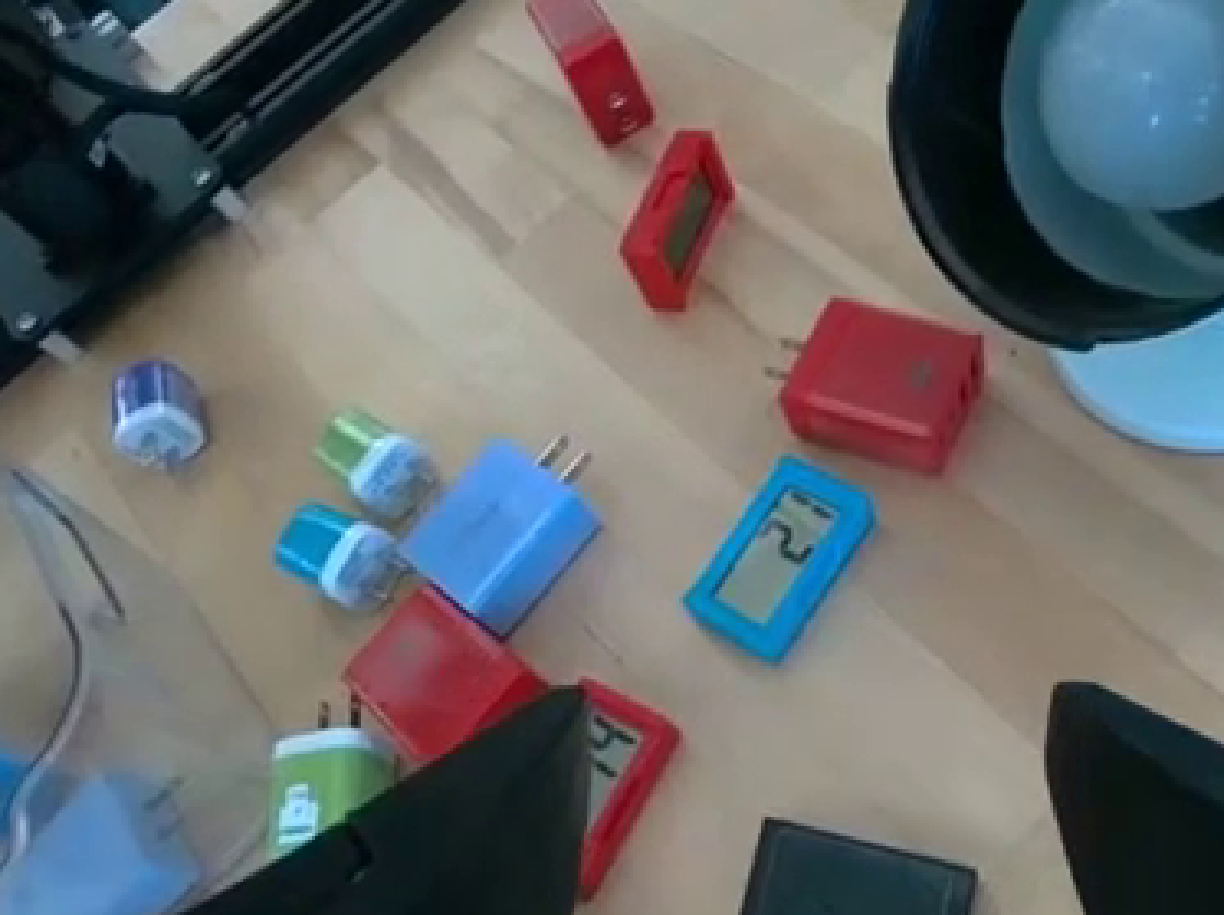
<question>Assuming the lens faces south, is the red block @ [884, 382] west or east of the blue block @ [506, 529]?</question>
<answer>west</answer>
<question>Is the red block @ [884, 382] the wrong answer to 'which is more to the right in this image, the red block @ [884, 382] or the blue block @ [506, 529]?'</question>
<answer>no</answer>
